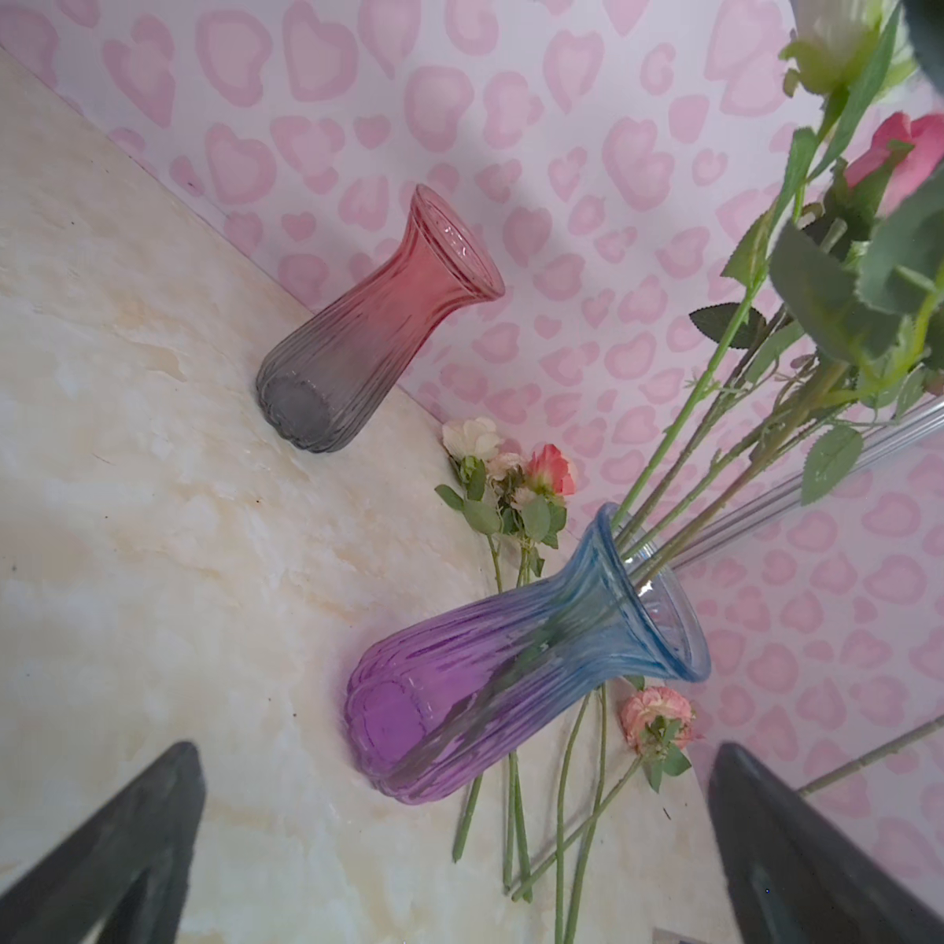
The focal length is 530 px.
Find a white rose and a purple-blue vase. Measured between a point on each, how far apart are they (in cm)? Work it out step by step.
White rose: pixel (473, 437), depth ≈ 68.5 cm
Purple-blue vase: pixel (457, 686), depth ≈ 32.1 cm
Difference in the image plane ≈ 16.5 cm
Depth difference = 68.5 − 32.1 = 36.4 cm
Total distance = √(difference in the image plane² + depth difference²) = √(16.5² + 36.4²) = 40.0 cm
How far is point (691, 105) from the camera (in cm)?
55.9
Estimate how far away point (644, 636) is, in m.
0.257
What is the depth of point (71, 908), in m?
0.063
